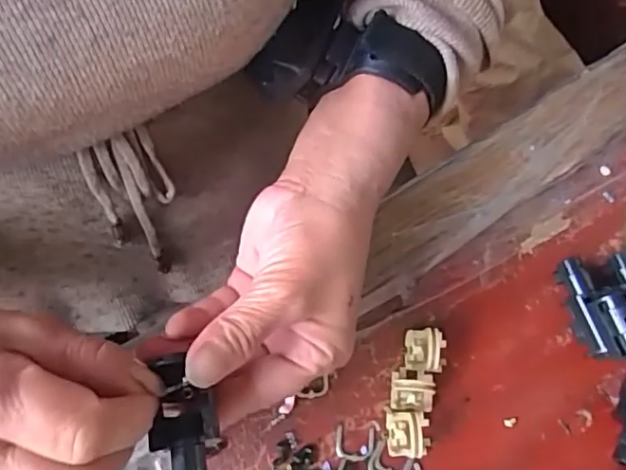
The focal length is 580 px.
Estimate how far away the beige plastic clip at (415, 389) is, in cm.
29.4
